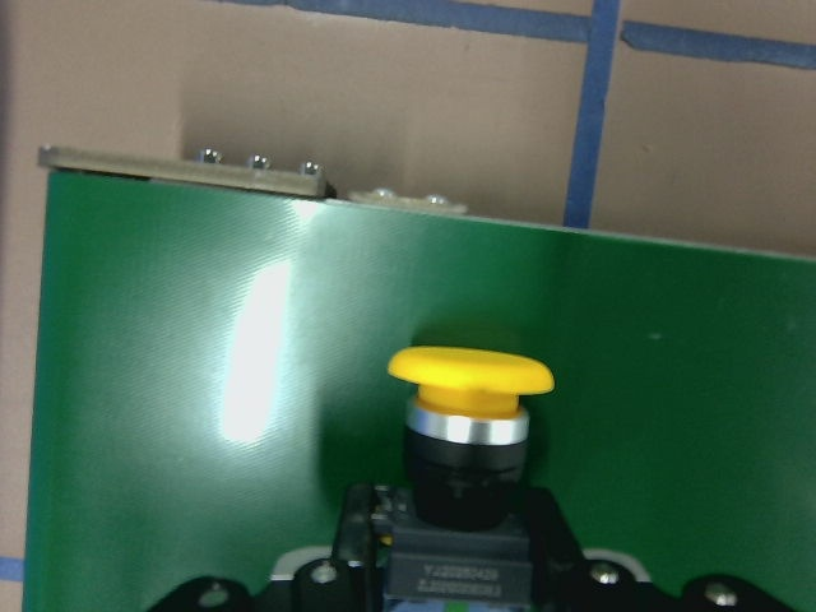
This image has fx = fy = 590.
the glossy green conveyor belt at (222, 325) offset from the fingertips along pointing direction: 12 millimeters.
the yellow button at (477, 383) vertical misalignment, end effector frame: 43 millimeters up.
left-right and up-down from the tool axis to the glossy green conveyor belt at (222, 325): 66 millimeters left, 51 millimeters up.
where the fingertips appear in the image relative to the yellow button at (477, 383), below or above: Below.
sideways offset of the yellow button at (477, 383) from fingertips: 3 millimeters right.
